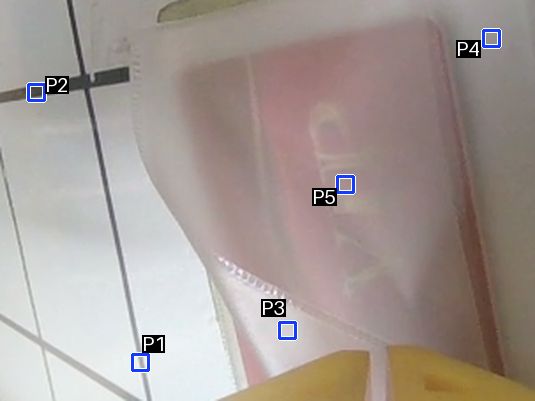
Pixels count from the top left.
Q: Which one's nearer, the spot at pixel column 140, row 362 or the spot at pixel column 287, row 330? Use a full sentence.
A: Between the spot at pixel column 140, row 362 and the spot at pixel column 287, row 330, the one more in the foreground is the spot at pixel column 287, row 330.
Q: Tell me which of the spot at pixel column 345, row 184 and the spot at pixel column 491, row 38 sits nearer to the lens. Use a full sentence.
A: Of the spot at pixel column 345, row 184 and the spot at pixel column 491, row 38, the lower depth value goes to the spot at pixel column 491, row 38.
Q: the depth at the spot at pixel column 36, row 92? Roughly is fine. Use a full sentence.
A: The photo places the spot at pixel column 36, row 92 at a depth of 24cm.
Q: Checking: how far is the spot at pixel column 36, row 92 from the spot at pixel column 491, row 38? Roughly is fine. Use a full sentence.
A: The Euclidean distance from the spot at pixel column 36, row 92 to the spot at pixel column 491, row 38 measures 19cm.
